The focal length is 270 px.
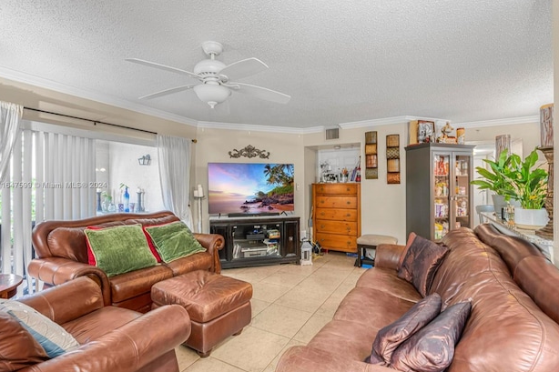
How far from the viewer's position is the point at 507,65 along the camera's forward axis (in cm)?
240

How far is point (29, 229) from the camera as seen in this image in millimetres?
2651

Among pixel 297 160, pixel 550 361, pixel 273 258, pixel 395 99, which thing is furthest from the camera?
pixel 297 160

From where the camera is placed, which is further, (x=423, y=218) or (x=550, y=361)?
(x=423, y=218)

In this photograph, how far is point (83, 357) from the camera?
1013 mm

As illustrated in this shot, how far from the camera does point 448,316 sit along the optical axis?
1.06m

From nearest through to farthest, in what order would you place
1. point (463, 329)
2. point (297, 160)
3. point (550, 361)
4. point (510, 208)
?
point (550, 361) < point (463, 329) < point (510, 208) < point (297, 160)

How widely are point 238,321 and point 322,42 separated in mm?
2314

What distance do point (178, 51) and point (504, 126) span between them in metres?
4.95

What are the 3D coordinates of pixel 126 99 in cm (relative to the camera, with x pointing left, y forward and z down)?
(193, 335, -109)

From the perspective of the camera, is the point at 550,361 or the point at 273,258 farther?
the point at 273,258

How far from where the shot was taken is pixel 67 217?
9.73ft

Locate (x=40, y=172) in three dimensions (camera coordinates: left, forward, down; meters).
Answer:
(2.46, 2.75, -0.14)

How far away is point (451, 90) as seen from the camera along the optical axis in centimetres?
302

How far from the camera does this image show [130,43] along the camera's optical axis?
6.58 feet

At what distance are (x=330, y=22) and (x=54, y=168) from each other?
10.1ft

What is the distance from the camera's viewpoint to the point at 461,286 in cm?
143

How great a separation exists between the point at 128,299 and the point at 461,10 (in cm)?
331

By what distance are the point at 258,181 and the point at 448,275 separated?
10.4 feet

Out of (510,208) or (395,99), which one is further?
(395,99)

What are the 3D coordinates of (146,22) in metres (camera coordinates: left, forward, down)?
(0.88, 1.75, -1.08)

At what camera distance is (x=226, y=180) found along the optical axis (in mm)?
4311

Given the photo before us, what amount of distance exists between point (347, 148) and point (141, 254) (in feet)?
13.1
